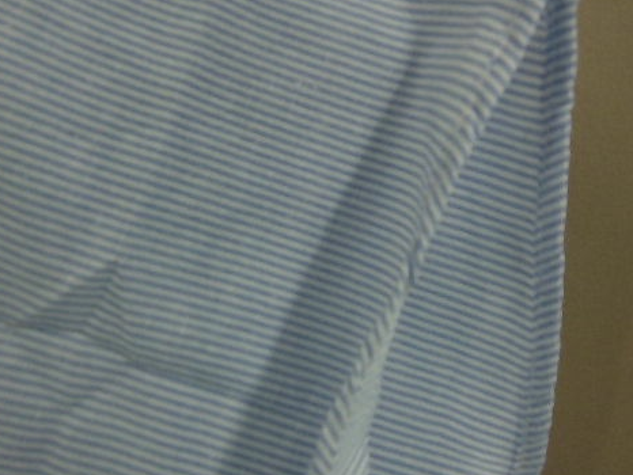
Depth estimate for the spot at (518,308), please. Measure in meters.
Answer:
Approximately 0.178 m.
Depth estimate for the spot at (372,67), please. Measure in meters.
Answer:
Approximately 0.163 m.
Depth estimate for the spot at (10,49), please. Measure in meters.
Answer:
Approximately 0.145 m.
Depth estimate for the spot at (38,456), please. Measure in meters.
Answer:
Approximately 0.161 m.
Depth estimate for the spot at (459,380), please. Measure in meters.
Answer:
Approximately 0.178 m.
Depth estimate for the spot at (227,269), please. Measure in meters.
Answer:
Approximately 0.160 m.
